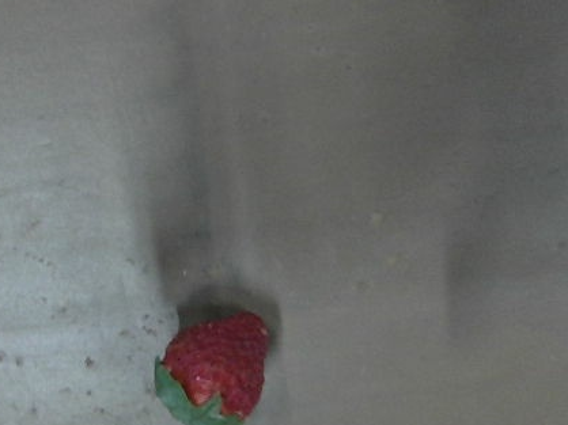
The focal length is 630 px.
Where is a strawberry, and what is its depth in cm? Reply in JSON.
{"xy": [209, 368], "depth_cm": 17.1}
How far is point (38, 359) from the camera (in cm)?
19.8
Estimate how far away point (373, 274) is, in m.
0.19
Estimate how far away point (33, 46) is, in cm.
17.3
